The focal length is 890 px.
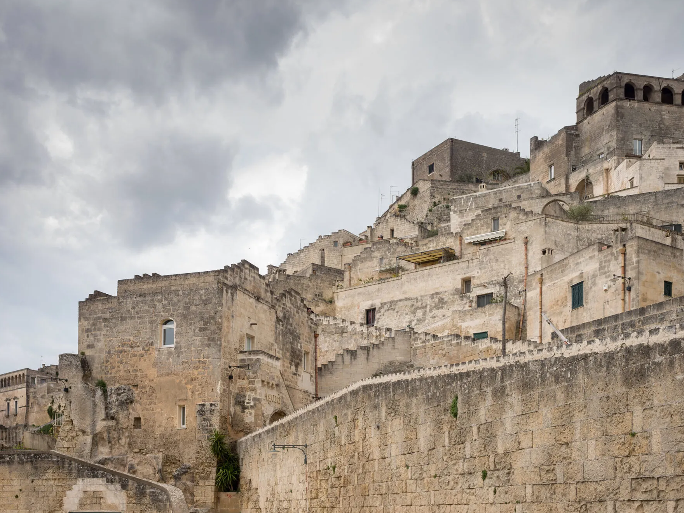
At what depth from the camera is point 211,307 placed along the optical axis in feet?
86.4

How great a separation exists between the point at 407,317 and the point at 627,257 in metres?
12.1

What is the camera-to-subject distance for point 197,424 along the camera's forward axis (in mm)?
25517

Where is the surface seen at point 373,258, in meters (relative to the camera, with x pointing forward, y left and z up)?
(43.93, -1.57, -0.09)

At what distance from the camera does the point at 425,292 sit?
121 feet

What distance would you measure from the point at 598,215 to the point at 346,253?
1679 centimetres

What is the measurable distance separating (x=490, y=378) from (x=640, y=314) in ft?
30.0

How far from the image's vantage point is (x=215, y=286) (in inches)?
1042

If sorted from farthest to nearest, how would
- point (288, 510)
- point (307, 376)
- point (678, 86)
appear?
point (678, 86)
point (307, 376)
point (288, 510)

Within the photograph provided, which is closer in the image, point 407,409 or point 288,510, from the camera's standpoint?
point 407,409

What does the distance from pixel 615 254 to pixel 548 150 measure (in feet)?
92.4

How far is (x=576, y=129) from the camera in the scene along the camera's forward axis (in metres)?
53.4

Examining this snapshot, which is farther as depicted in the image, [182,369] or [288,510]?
[182,369]

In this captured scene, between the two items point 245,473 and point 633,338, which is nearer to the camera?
point 633,338

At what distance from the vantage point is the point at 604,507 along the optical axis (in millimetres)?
9633

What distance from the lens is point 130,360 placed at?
27.0m

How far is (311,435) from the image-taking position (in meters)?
18.5

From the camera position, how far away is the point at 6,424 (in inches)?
2170

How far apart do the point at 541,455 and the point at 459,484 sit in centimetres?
206

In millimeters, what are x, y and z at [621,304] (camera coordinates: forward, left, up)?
(26248, -8239, -1428)

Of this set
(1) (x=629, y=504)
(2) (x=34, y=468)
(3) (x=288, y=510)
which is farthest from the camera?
(2) (x=34, y=468)

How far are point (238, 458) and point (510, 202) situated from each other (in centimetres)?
2193

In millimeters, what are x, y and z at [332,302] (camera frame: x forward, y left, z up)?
(42591, 459, -2214)
